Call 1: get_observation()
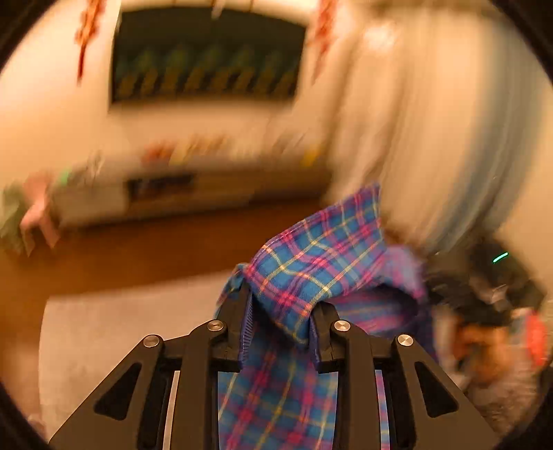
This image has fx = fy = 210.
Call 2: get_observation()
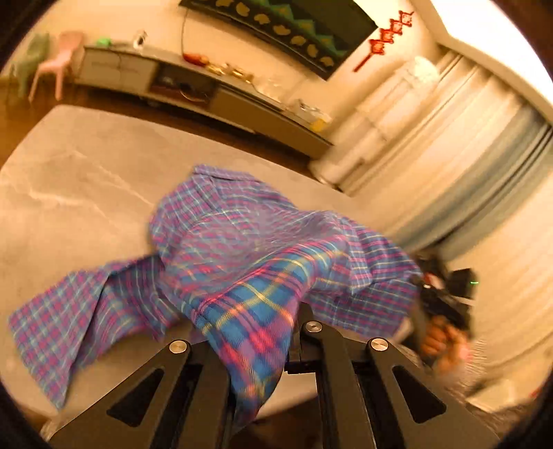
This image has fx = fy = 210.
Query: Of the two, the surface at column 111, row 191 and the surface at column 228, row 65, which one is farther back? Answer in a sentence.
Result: The surface at column 228, row 65 lies farther out.
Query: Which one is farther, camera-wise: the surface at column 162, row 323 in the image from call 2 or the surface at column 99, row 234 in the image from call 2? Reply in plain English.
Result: the surface at column 99, row 234 in the image from call 2
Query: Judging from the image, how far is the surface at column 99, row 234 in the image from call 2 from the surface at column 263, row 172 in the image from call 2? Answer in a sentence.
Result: The distance is about 0.52 metres.
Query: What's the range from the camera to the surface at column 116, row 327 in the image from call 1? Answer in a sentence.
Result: I'd estimate 0.39 metres.
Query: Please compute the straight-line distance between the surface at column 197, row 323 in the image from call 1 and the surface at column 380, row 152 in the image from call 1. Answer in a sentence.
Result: My estimate is 2.00 metres.
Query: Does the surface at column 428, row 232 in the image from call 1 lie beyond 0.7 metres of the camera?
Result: Yes
